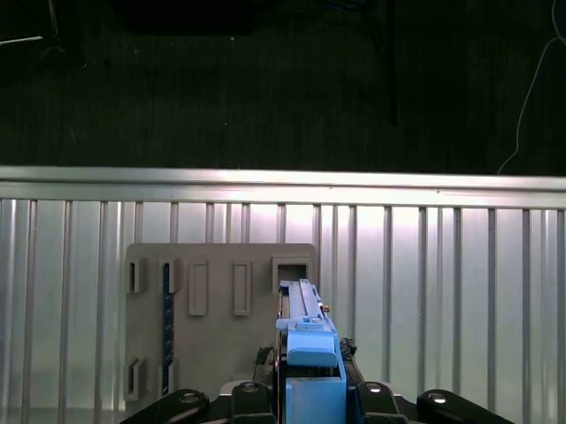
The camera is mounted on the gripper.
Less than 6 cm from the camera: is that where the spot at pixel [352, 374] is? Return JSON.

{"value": false}

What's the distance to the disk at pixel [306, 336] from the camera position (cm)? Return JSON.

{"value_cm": 12.7}

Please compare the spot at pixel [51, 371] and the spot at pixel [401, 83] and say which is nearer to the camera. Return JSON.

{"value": "spot at pixel [51, 371]"}

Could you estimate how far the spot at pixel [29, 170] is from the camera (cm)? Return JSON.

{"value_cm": 38.7}

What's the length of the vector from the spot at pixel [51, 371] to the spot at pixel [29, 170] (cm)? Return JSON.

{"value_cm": 22.4}

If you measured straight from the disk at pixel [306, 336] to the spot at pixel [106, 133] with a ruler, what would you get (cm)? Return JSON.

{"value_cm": 127.9}

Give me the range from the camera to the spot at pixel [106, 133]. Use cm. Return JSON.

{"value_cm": 119.8}

